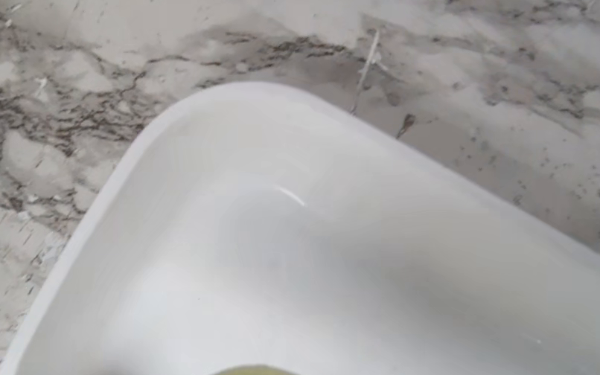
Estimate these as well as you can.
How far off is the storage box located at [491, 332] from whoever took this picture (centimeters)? 22.2
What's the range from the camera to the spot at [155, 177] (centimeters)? 18.8
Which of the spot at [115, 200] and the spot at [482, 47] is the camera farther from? spot at [482, 47]
